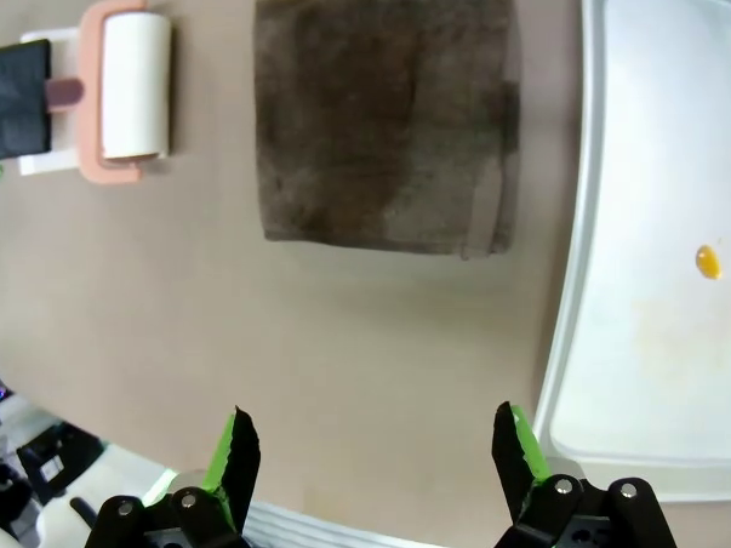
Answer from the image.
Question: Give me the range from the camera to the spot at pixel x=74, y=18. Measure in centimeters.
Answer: 30.5

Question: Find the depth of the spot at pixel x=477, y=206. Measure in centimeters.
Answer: 24.1

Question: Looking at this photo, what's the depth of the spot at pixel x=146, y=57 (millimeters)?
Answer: 259

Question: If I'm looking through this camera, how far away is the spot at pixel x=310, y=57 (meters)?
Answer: 0.254

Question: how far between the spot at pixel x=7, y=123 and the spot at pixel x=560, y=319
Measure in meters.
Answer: 0.378

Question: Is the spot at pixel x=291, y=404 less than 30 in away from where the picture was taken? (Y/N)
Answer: Y.

